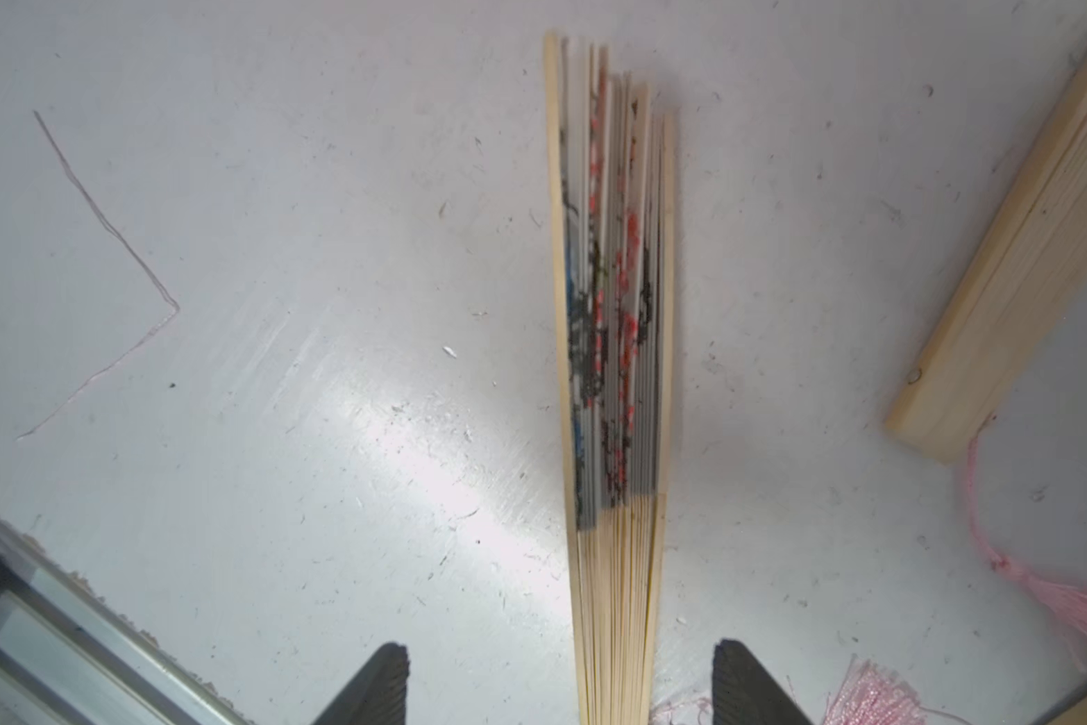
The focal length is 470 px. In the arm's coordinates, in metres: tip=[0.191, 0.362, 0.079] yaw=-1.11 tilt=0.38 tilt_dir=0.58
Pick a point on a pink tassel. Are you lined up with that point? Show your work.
Pink tassel: pixel (881, 719)
Spot straight below the gripper: (522, 533)
Gap right in the image ~ 0.124 m
Gap up in the image ~ -0.060 m
Image right, in the arm's axes = (cos(yaw), sin(yaw)) = (cos(-1.11), sin(-1.11)) = (0.445, -0.896)
Image up, in the arm's axes = (-sin(yaw), cos(yaw)) = (0.896, 0.445)
Move = gap right * image right + gap up * image up = 0.124 * (0.445, -0.896) + (-0.060) * (0.896, 0.445) = (0.001, -0.138) m
Target = tip + move = (0.191, 0.362) + (0.001, -0.138) = (0.192, 0.224) m
Distance to move = sqrt(0.001**2 + (-0.138)**2) = 0.138 m
Lined up (within 0.02 m)? 0.138 >= 0.02, so no
